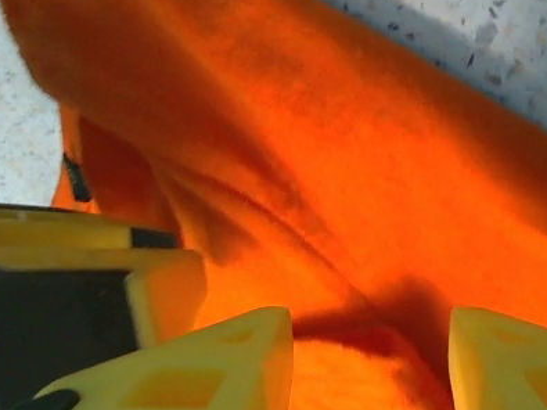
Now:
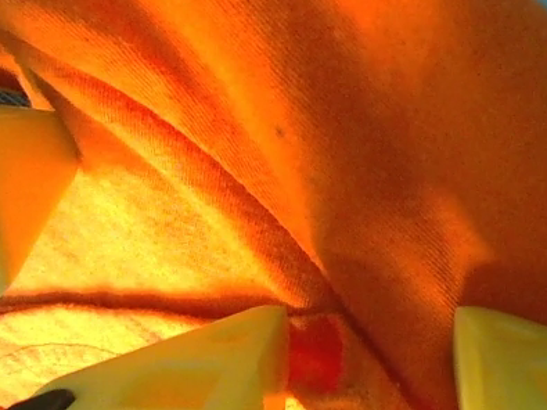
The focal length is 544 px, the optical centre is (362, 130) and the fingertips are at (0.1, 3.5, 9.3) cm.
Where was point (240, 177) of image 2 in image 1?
[307, 237]
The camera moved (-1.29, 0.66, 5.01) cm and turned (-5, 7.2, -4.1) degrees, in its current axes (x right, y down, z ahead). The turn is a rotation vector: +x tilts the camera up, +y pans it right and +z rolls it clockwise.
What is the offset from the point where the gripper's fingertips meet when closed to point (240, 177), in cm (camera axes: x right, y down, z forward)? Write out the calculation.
In image 1: (307, 237)
Lens distortion: small
Without the rotation = (307, 237) rotated by (5, -7.2, 4.1) degrees = (232, 183)
Shift in x = 232 - 240 = -8 px, too small to triangulate
Depth by eye ≈ 9.9 cm
Right of the camera = (x - centre x) * depth / focal length = (240 - 362) * 9.9 / 544 = -2.2 cm
Down from the camera = (y - centre y) * depth / focal length = (177 - 130) * 9.9 / 544 = 0.9 cm
Offset = (right, down, depth) - fingertips = (-2.2, 0.9, 9.9) - (0.1, 3.5, 9.3) = (-2.3, -2.6, 0.6) cm
Is that point where the fingertips would close? no
